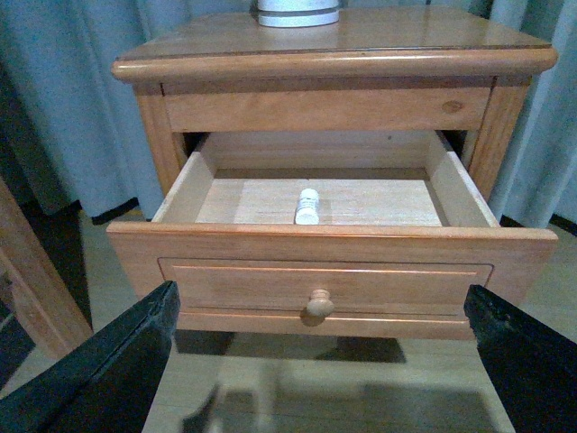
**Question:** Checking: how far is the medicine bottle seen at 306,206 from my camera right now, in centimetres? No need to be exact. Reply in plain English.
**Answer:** In camera coordinates, the medicine bottle seen at 306,206 has a depth of 42 centimetres.

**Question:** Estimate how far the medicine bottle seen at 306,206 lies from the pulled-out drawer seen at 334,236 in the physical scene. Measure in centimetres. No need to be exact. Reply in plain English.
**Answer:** Straight-line distance, the pulled-out drawer seen at 334,236 to the medicine bottle seen at 306,206: 15 centimetres.

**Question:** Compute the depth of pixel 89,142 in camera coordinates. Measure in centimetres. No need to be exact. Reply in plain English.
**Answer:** The distance between the lens and pixel 89,142 is 81 centimetres.

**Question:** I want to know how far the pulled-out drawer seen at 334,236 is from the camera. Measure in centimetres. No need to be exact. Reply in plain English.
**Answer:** Along the camera's viewing axis, the pulled-out drawer seen at 334,236 is 28 centimetres out.

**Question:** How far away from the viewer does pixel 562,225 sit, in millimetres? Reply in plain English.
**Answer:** Seen from the camera, pixel 562,225 lies at a depth of 870 millimetres.

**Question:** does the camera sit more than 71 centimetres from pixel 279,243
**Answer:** No.

